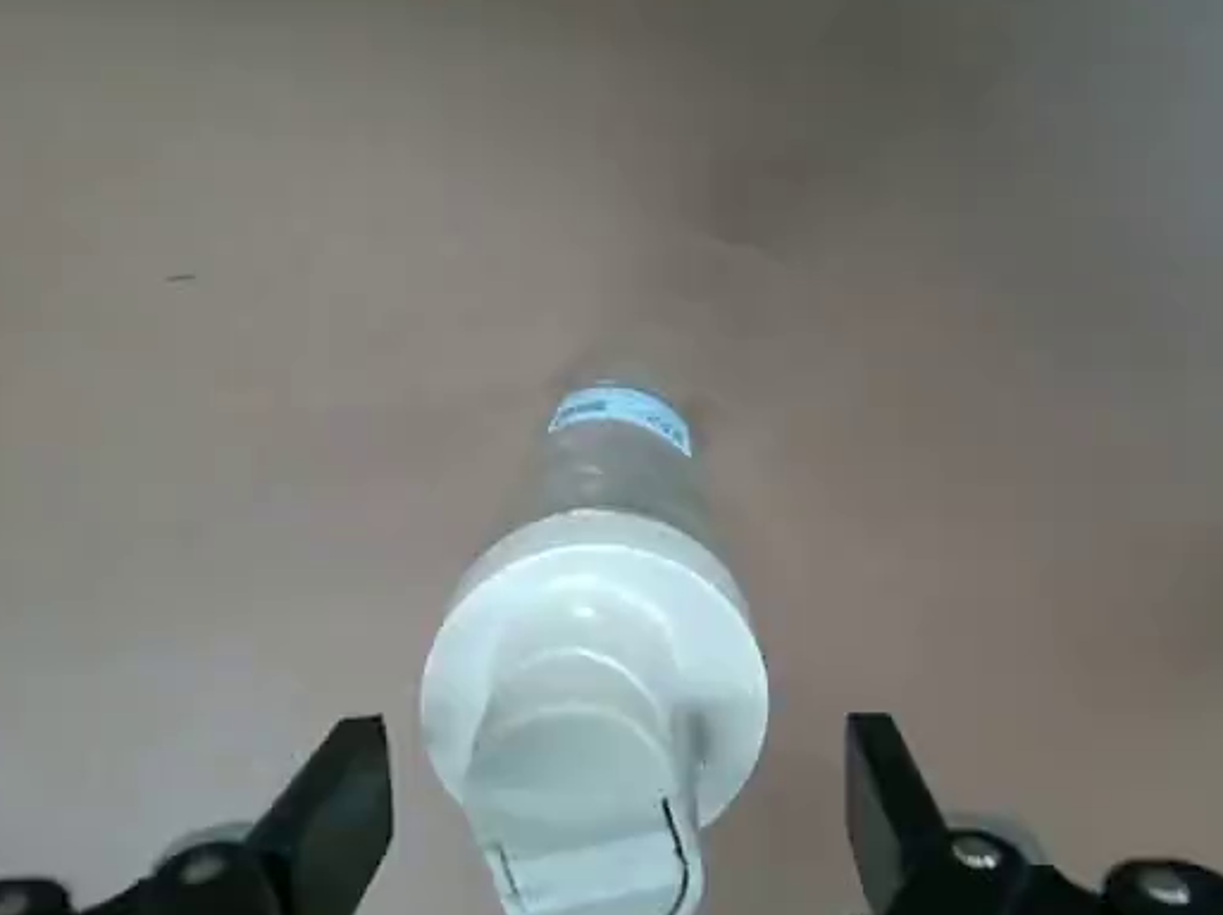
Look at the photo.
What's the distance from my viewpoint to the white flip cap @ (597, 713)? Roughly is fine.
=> 5 in.
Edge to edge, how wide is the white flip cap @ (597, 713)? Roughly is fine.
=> The white flip cap @ (597, 713): about 2 in.
